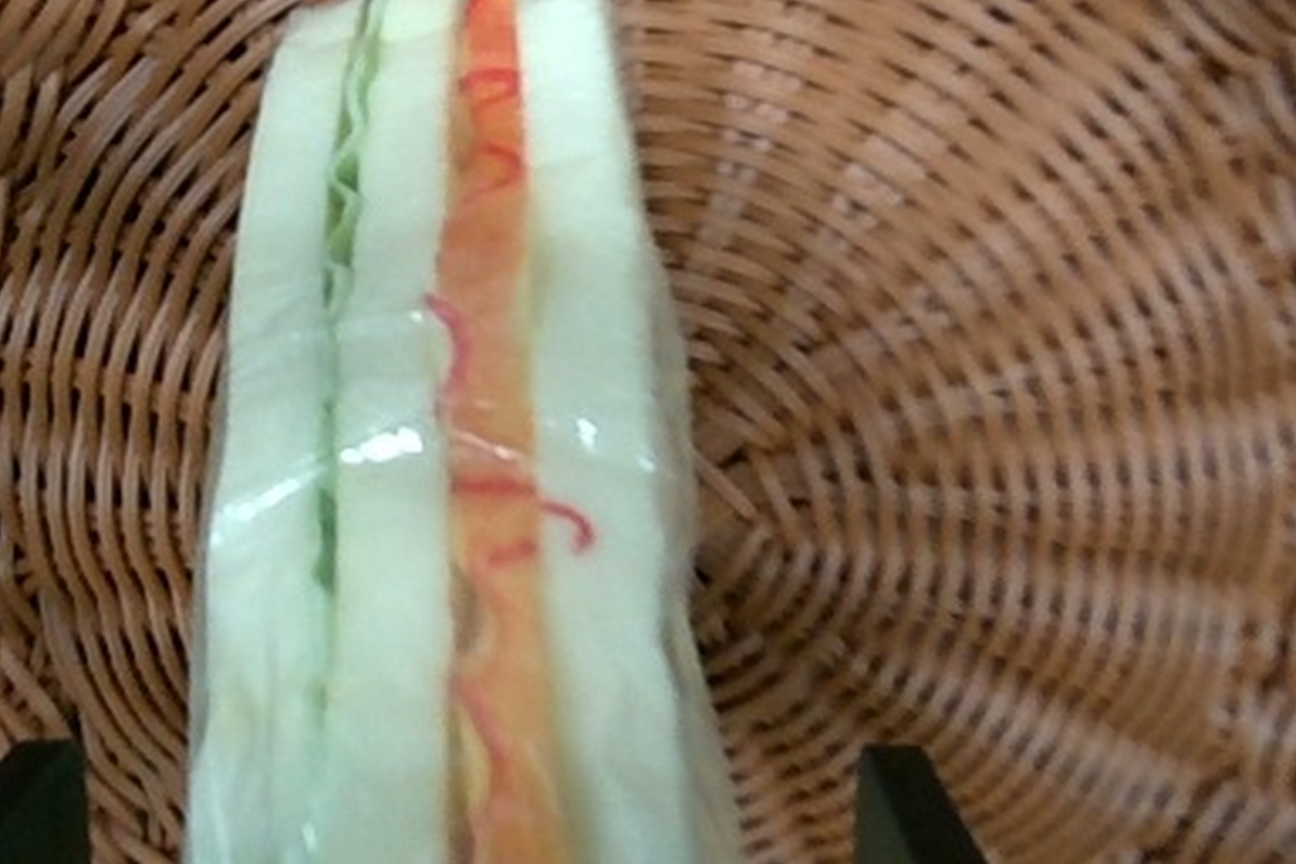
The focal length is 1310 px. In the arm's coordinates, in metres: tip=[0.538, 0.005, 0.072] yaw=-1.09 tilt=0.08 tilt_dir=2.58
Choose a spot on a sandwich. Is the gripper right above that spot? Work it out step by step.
Sandwich: pixel (453, 632)
Going straight down, the gripper lands at: (482, 764)
Gap right in the image ~ 0.002 m
Gap up in the image ~ 0.029 m
Image right, in the arm's axes = (cos(yaw), sin(yaw)) = (cos(-1.09), sin(-1.09)) = (0.462, -0.887)
Image up, in the arm's axes = (-sin(yaw), cos(yaw)) = (0.887, 0.462)
Move = gap right * image right + gap up * image up = 0.002 * (0.462, -0.887) + 0.029 * (0.887, 0.462) = (0.027, 0.012) m
Goal = tip + move = (0.538, 0.005) + (0.027, 0.012) = (0.565, 0.017) m
Length of the move = sqrt(0.027**2 + 0.012**2) = 0.030 m
Lined up (within 0.02 m)? 0.030 >= 0.02, so no
